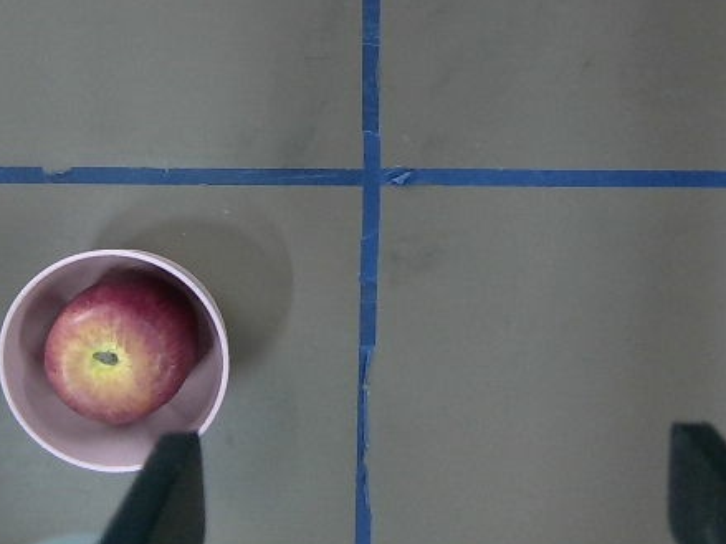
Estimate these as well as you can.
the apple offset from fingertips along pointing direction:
21.9 cm
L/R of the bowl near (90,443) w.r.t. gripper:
Left
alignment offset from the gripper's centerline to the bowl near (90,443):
Left: 16.7 cm / down: 11.6 cm
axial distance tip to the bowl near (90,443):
24.1 cm
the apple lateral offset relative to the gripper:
Left: 14.0 cm
